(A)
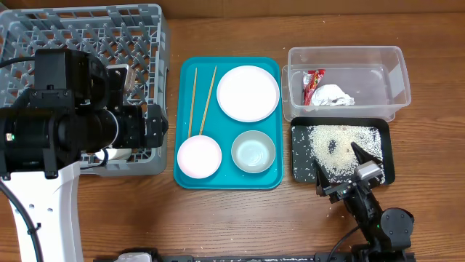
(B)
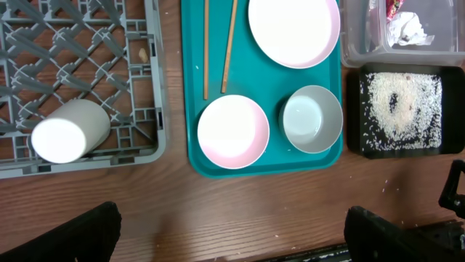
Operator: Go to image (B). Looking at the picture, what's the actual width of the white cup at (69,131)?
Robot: Around 0.064 meters
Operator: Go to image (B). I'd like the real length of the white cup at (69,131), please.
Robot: Around 0.100 meters
